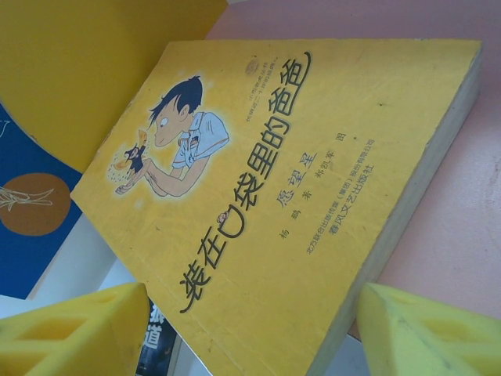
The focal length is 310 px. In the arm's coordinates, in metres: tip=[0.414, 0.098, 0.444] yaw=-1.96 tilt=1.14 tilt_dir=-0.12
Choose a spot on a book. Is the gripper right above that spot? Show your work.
Book: pixel (256, 183)
Spot straight below the gripper: (277, 309)
Gap right in the picture ≈ -0.005 m
Gap up in the picture ≈ 0.052 m
Picture right, in the arm's axes = (cos(yaw), sin(yaw)) = (cos(-1.96), sin(-1.96)) = (-0.379, -0.925)
Picture up, in the arm's axes = (-sin(yaw), cos(yaw)) = (0.925, -0.379)
Move = gap right × picture right + gap up × picture up = -0.005 × (-0.379, -0.925) + 0.052 × (0.925, -0.379) = (0.050, -0.015) m
Target = tip + move = (0.414, 0.098) + (0.050, -0.015) = (0.464, 0.083) m
Length of the move = √(0.050² + (-0.015)²) = 0.052 m
Lined up (within 0.02 m)? 0.052 ≥ 0.02, so no
